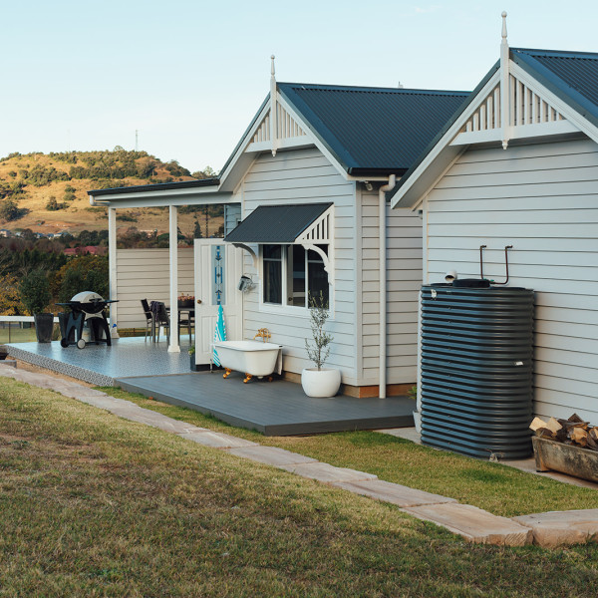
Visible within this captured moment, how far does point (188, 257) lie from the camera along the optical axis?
66.0 feet

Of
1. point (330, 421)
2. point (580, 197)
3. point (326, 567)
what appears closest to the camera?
point (326, 567)

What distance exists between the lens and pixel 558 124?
827cm

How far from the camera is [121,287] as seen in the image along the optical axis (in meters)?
19.6

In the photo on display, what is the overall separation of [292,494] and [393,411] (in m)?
4.82

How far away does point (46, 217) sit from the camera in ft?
210

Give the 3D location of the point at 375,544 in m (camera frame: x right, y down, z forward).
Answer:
(0.44, 1.42, 5.36)

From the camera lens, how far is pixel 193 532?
212 inches

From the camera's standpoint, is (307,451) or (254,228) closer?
(307,451)

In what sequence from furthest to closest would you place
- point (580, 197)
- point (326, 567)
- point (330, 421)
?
1. point (330, 421)
2. point (580, 197)
3. point (326, 567)

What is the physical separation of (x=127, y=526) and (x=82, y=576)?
2.57 feet

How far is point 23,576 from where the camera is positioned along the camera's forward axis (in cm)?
457

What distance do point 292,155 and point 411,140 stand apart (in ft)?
5.80

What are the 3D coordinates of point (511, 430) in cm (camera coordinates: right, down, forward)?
(203, 125, 885)

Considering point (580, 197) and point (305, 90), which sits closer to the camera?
point (580, 197)

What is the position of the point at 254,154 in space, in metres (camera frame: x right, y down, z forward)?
(-0.67, -2.17, 14.02)

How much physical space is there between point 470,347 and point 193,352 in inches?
269

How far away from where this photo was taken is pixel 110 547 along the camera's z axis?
504cm

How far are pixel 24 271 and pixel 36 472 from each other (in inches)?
1194

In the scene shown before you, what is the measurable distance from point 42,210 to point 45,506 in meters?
62.2

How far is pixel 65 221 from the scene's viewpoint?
62781 millimetres

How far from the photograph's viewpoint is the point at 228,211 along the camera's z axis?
15.6 meters
